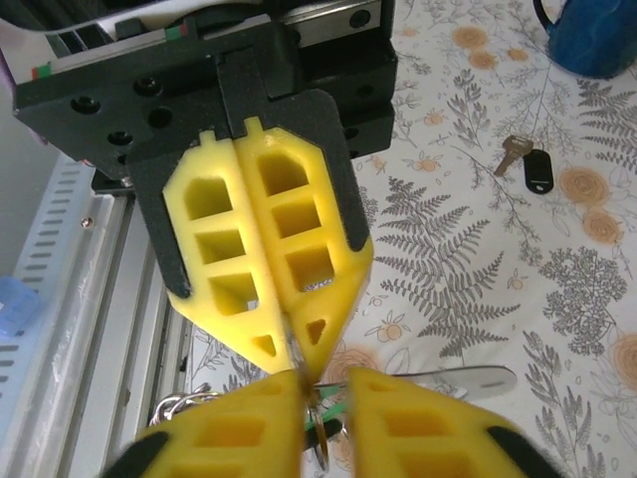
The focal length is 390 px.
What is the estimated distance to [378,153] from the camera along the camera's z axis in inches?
14.01

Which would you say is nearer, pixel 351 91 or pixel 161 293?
pixel 351 91

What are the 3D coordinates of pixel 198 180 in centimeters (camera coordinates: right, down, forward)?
(-3.0, -1.4, 9.5)

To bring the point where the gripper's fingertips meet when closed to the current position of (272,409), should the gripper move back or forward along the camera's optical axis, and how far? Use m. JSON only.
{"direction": "back", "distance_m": 0.022}

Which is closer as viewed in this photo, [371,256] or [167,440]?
[167,440]

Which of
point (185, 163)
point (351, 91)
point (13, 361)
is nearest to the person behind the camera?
point (185, 163)

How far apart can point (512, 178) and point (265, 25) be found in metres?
0.297

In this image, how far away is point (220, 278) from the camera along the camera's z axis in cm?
9.5

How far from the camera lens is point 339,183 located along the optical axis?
94 mm

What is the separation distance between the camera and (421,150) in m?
0.355

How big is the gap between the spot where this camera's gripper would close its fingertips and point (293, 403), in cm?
2.1

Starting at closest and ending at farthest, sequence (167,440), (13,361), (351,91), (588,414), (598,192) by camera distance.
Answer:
1. (167,440)
2. (351,91)
3. (588,414)
4. (13,361)
5. (598,192)

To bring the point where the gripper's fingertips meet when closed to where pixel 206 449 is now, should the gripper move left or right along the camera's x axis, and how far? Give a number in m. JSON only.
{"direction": "left", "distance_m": 0.019}

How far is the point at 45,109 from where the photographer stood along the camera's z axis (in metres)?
0.095

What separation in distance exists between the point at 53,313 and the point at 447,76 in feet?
1.377

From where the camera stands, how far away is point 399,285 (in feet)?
0.956

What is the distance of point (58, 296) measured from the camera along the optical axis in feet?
0.988

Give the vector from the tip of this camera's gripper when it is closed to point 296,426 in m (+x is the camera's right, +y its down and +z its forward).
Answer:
(-0.006, -0.001, -0.023)

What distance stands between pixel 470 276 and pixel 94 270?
29.6 cm

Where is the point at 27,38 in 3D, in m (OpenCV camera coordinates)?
(-0.347, -0.236, 0.454)

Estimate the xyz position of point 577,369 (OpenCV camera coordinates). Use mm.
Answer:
(170, 87, 255)

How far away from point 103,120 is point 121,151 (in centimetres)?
1.3

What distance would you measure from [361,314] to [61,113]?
0.226 m

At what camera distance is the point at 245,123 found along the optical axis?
3.73 inches

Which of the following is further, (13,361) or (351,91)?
(13,361)

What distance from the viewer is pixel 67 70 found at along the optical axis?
3.78 inches

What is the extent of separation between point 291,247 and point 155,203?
0.035 m
